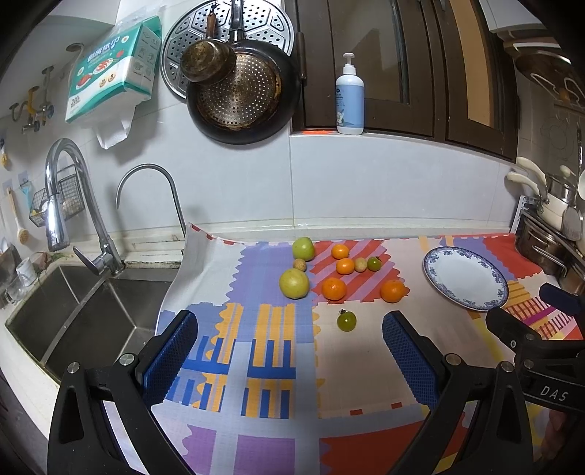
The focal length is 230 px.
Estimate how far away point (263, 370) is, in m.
0.251
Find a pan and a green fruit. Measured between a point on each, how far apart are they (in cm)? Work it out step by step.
Pan: pixel (242, 109), depth ≈ 34.1 cm
Green fruit: pixel (293, 282), depth ≈ 34.5 cm
Gap across the image ≈ 31.5 cm
Depth gap = 34.5 - 34.1 = 0.4 cm
Total distance = √(gap across the image² + depth gap²) = √(31.5² + 0.4²) = 31.5 cm
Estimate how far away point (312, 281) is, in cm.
40.4
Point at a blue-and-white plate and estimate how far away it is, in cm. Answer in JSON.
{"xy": [464, 276], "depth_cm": 36.4}
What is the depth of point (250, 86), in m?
0.314
